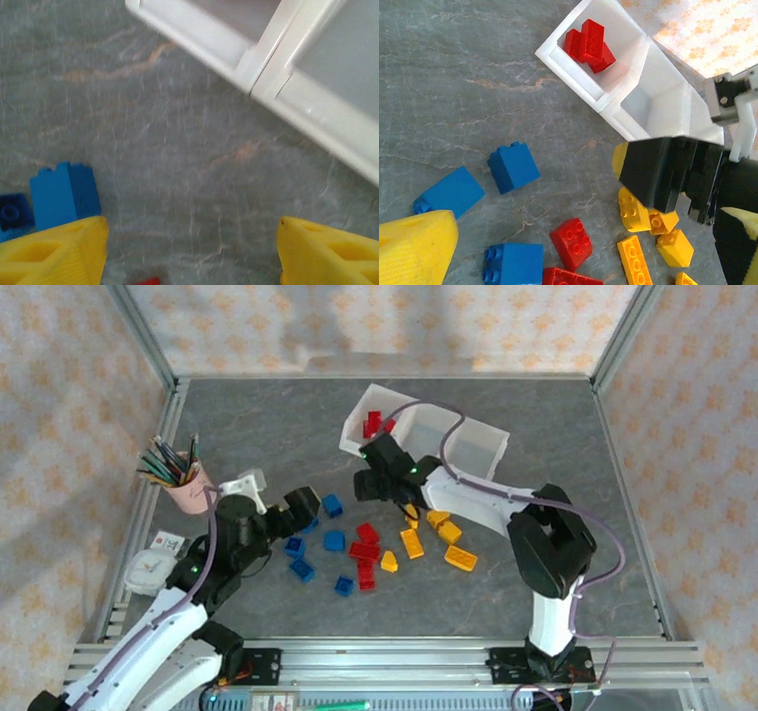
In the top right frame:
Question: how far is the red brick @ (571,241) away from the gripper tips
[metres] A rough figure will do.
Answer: 0.20

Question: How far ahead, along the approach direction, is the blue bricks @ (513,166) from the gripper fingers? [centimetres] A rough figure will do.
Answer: 14

